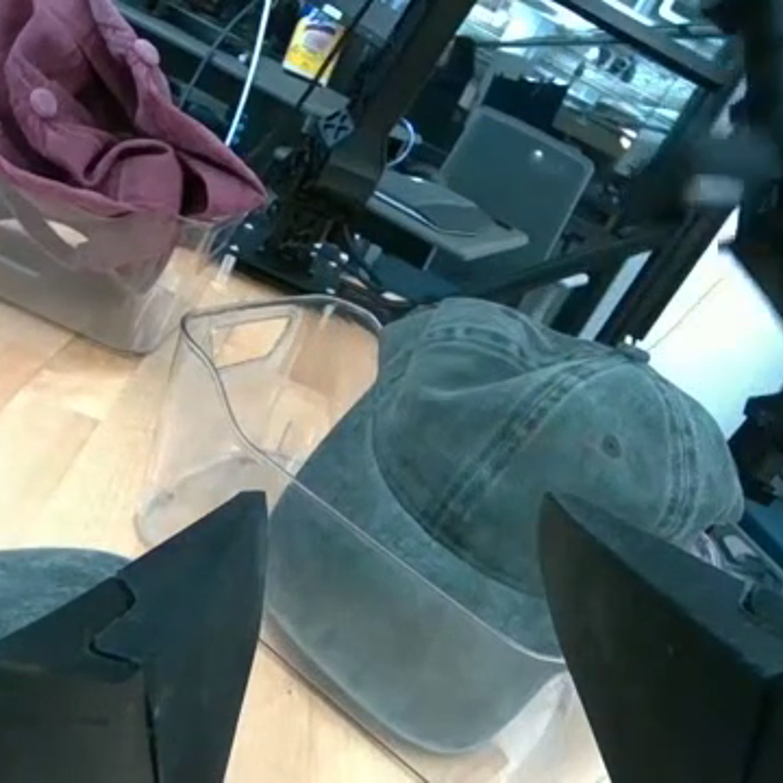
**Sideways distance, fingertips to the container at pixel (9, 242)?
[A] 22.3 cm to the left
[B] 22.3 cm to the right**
A

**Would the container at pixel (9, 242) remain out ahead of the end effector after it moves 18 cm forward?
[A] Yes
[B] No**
A

